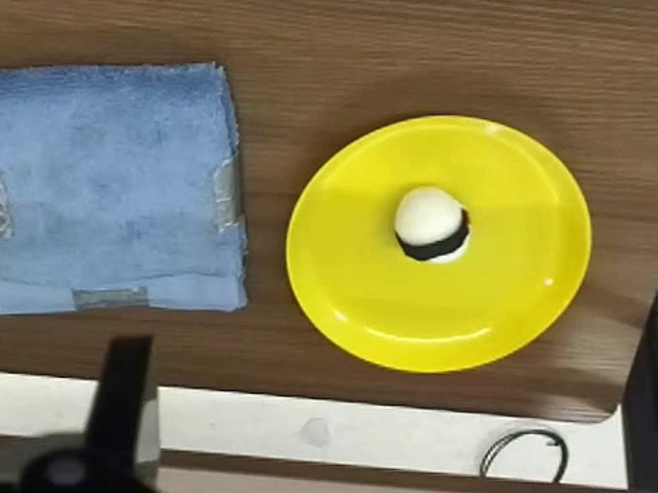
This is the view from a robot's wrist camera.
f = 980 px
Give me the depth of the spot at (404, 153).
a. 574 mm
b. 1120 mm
a.
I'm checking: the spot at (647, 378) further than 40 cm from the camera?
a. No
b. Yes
b.
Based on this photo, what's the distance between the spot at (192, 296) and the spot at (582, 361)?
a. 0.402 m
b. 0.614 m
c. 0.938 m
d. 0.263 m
d.
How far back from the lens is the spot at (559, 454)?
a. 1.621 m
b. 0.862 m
a.
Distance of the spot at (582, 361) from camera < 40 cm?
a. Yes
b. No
b.
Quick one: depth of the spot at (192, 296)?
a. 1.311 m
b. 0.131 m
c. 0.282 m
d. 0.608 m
d.
